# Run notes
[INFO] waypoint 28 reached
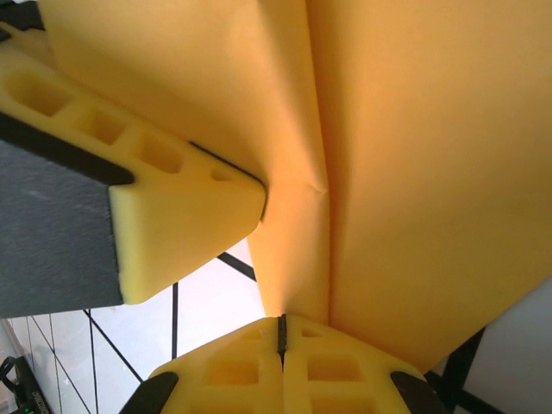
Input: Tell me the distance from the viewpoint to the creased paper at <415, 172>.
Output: It's roughly 0.065 m from the lens.
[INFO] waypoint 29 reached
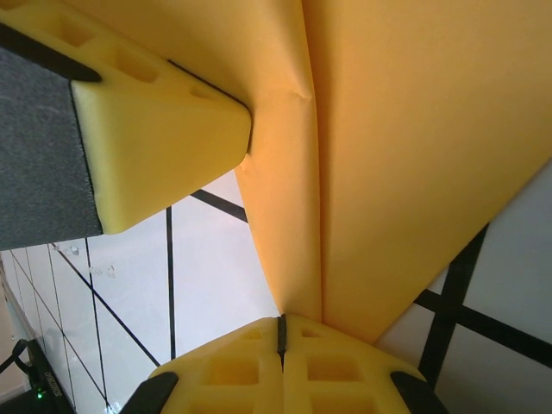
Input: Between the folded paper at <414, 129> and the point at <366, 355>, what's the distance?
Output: Just about 0.045 m.
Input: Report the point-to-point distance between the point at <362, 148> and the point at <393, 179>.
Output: It comes to 0.009 m.
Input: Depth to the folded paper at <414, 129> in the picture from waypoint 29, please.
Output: About 0.062 m.
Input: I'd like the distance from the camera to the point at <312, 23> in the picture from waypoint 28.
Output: Close to 0.066 m.
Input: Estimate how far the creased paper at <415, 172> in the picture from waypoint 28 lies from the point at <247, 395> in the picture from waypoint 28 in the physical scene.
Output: approx 0.050 m
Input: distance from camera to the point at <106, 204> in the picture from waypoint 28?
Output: About 0.059 m.
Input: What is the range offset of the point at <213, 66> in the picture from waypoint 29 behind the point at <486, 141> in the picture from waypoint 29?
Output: By about 0.023 m.
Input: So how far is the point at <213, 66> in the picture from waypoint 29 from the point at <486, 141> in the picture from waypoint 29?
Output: Around 0.058 m.
